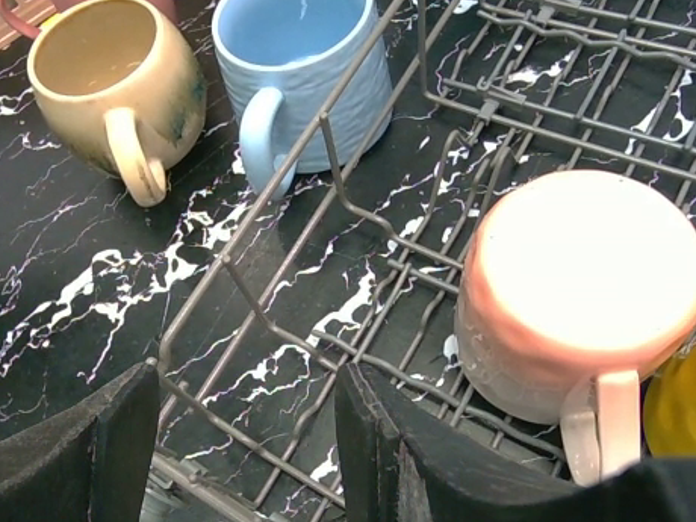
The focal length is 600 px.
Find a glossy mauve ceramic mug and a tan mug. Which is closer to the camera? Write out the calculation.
Glossy mauve ceramic mug: at (583, 289), depth ~ 20.9 cm
Tan mug: at (142, 130), depth ~ 34.4 cm
Depths: 20.9 < 34.4
Closer: glossy mauve ceramic mug
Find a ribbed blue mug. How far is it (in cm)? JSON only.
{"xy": [294, 21], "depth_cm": 36.7}
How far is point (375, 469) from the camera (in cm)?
10.7
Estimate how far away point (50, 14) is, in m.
0.51
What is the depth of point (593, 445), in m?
0.25
